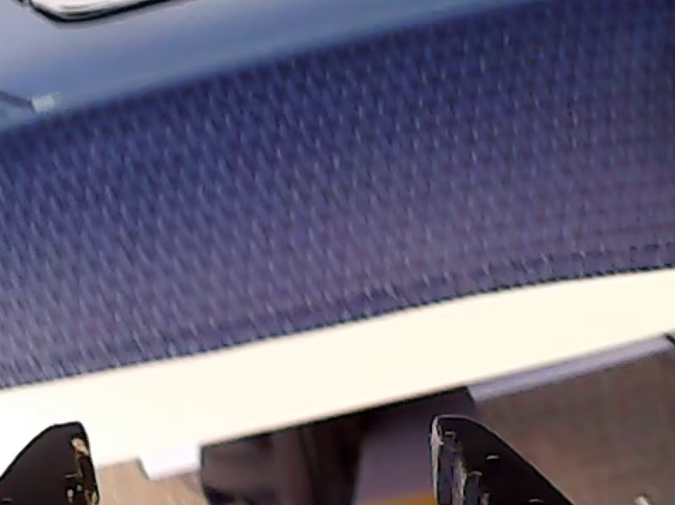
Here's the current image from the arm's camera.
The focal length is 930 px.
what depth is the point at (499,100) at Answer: ~358 millimetres
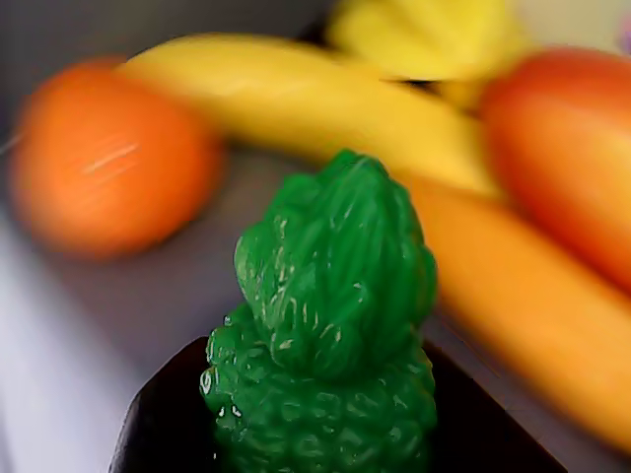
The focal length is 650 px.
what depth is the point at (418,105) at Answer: ~203 millimetres
